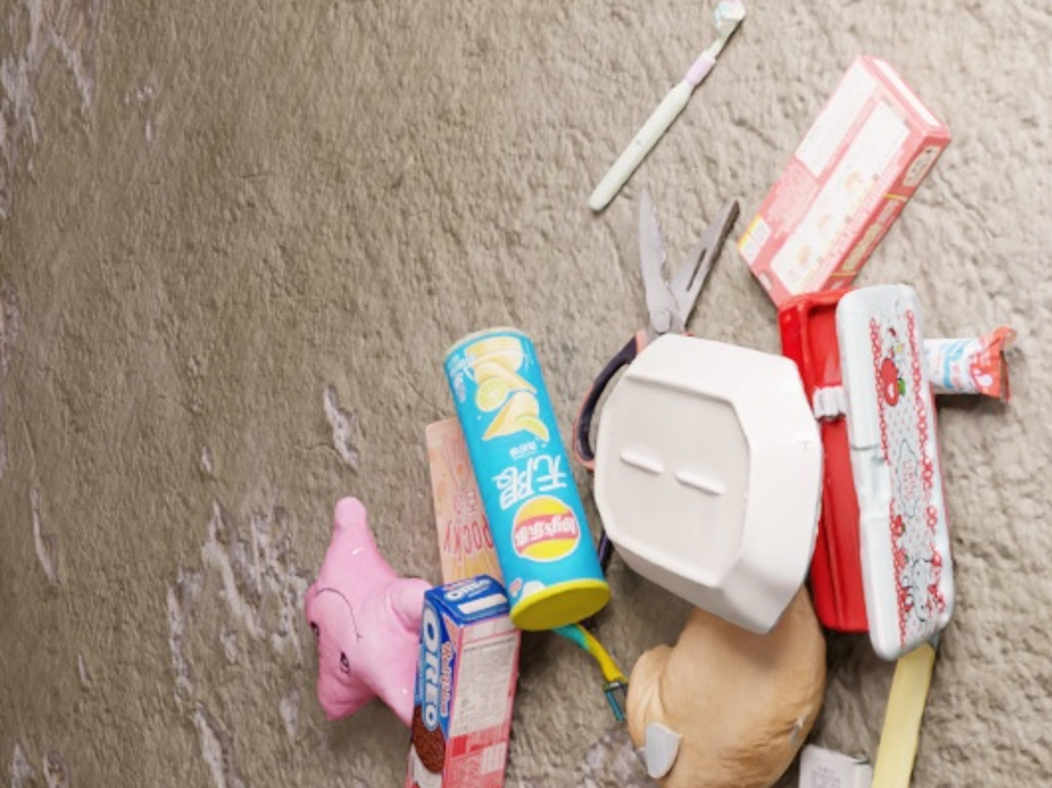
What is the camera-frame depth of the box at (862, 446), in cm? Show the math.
Edges: (847, 292), (892, 661)
Physical size parallel to the image plane: about 20.7 cm
Size in pixels = sqrt((892 - 847)^2 + (661 - 292)^2) = 372 px
Focal length: about 1820 px
Depth = focal length * physical size / size in pixels = 1820 * 20.7 / 372 = 101.3 cm
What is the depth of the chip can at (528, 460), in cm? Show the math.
Edges: (482, 332), (566, 625)
Physical size parallel to the image plane: about 21.7 cm
Size in pixels = sqrt((566 - 482)^2 + (625 - 332)^2) = 305 px
Depth = focal length * physical size / size in pixels = 1820 * 21.7 / 305 = 129.5 cm
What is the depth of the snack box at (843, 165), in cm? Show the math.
Edges: (908, 86), (771, 301)
Physical size parallel to the image plane: about 15.3 cm
Size in pixels = sqrt((908 - 771)^2 + (301 - 86)^2) = 255 px
Depth = focal length * physical size / size in pixels = 1820 * 15.3 / 255 = 109.2 cm
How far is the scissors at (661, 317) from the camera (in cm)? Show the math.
Edges: (654, 206), (584, 463)
Physical size parallel to the image plane: about 17.7 cm
Size in pixels = sqrt((654 - 584)^2 + (463 - 206)^2) = 266 px
Depth = focal length * physical size / size in pixels = 1820 * 17.7 / 266 = 121.1 cm
